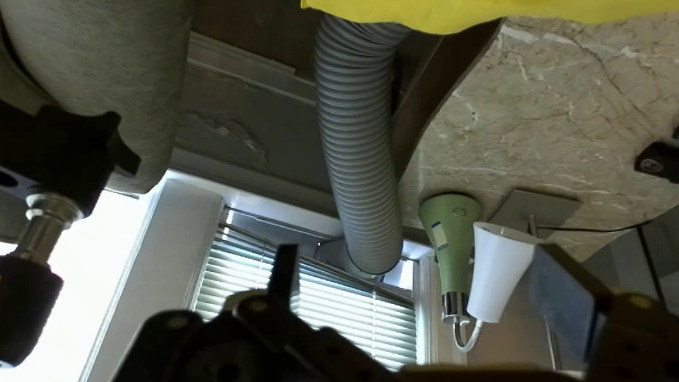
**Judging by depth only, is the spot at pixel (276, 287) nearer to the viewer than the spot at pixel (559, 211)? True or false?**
true

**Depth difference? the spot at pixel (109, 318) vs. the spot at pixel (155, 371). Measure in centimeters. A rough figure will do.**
86

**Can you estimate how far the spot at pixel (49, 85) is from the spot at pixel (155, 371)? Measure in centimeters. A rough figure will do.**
78

